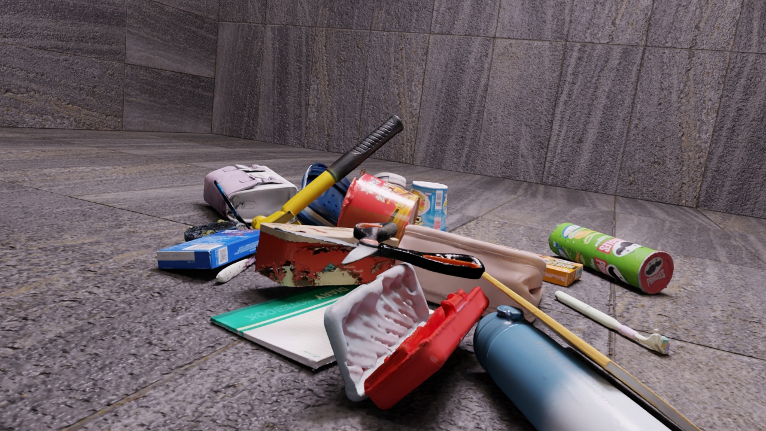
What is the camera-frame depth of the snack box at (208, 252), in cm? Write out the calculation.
Edge pixels: (158, 266), (259, 235)
Physical size across the line of sight ≈ 14.7 cm
Apparent size = √((259 - 158)² + (266 - 235)²) = 106 px
Focal length ≈ 550 px
Distance = focal length × physical size / apparent size = 550 × 14.7 / 106 = 76.3 cm
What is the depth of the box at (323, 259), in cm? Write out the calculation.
Edge pixels: (256, 252), (395, 262)
Physical size across the line of sight ≈ 17.5 cm
Apparent size = √((395 - 256)² + (262 - 252)²) = 139 px
Distance = focal length × physical size / apparent size = 550 × 17.5 / 139 = 69.2 cm
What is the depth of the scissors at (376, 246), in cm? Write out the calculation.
Edge pixels: (348, 254), (484, 268)
Physical size across the line of sight ≈ 14.9 cm
Apparent size = √((484 - 348)² + (268 - 254)²) = 137 px
Distance = focal length × physical size / apparent size = 550 × 14.9 / 137 = 59.8 cm
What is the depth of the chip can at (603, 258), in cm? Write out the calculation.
Edge pixels: (549, 240), (672, 277)
Physical size across the line of sight ≈ 22.9 cm
Apparent size = √((672 - 549)² + (277 - 240)²) = 128 px
Distance = focal length × physical size / apparent size = 550 × 22.9 / 128 = 98.4 cm
